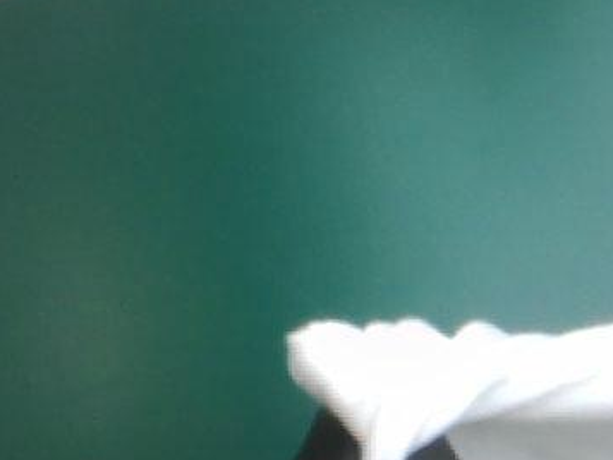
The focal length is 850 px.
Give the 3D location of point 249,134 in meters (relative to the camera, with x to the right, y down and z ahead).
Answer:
(-0.028, -0.047, 0.423)

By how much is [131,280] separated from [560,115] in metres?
0.21

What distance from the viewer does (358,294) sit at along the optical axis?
368 millimetres

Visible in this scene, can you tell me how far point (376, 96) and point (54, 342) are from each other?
0.19 m

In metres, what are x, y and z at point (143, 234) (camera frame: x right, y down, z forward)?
(-0.076, 0.002, 0.408)

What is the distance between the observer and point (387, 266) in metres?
0.37

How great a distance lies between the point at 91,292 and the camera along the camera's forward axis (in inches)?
15.72

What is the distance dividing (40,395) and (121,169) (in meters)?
0.12

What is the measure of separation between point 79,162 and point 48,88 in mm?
56

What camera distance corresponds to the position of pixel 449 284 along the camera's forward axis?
359 mm

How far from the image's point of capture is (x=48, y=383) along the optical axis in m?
0.38

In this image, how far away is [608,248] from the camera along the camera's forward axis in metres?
0.35

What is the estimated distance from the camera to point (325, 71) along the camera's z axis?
43.1 centimetres

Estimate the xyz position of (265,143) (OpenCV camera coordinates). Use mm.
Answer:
(-20, -42, 418)

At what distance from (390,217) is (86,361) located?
14.8cm

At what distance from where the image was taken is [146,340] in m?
0.38

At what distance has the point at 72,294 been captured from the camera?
0.40 meters

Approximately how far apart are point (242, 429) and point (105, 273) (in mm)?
105
